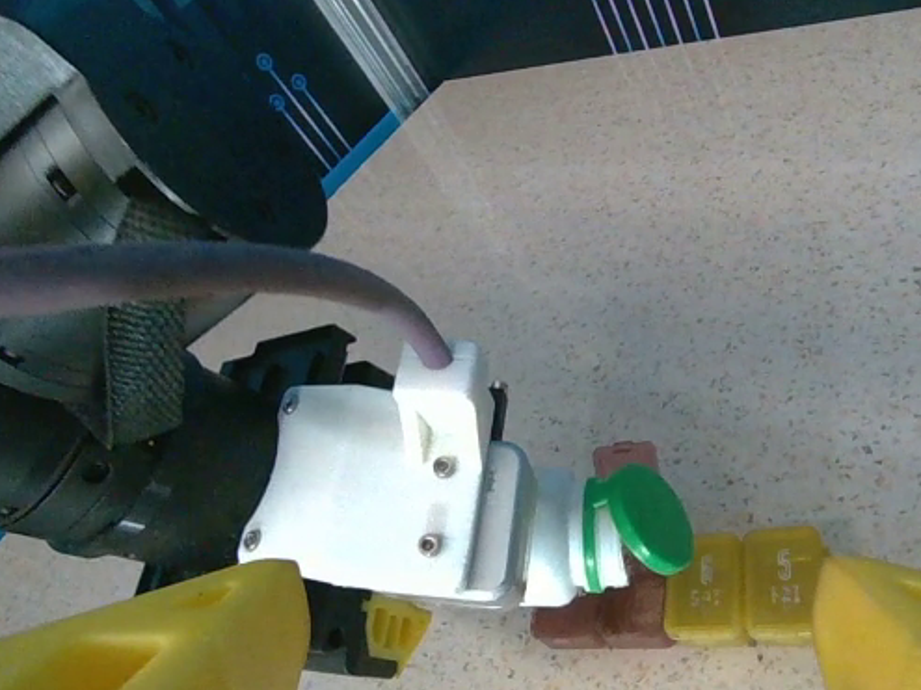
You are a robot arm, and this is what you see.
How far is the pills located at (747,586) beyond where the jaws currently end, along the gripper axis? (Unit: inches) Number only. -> 4.9
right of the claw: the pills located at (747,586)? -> yes
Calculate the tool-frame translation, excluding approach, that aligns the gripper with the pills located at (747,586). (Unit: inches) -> right 2.7, down 5.0
